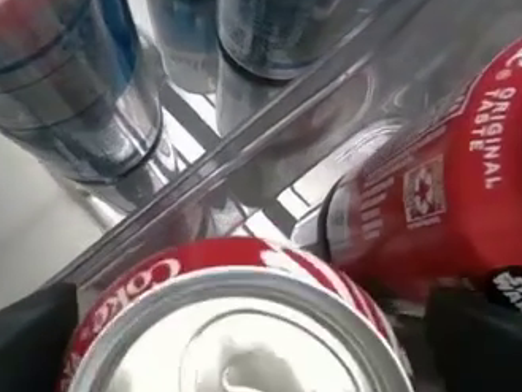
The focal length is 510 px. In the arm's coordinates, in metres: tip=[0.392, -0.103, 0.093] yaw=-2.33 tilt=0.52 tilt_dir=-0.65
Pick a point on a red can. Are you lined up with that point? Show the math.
Red can: at (227, 383)
Spot straight below the gripper: (251, 299)
Gap right in the picture ≈ -0.004 m
Gap up in the picture ≈ -0.012 m
Picture right, in the arm's axes = (cos(yaw), sin(yaw)) = (cos(-2.33), sin(-2.33)) = (-0.688, -0.725)
Picture up, in the arm's axes = (-sin(yaw), cos(yaw)) = (0.725, -0.688)
Move = gap right * picture right + gap up * picture up = -0.004 * (-0.688, -0.725) + (-0.012) * (0.725, -0.688) = (-0.006, 0.011) m
Target = tip + move = (0.392, -0.103) + (-0.006, 0.011) = (0.386, -0.092) m
Length of the move = sqrt((-0.006)^2 + 0.011^2) = 0.013 m
Lined up (within 0.02 m)? 0.013 < 0.02, so yes
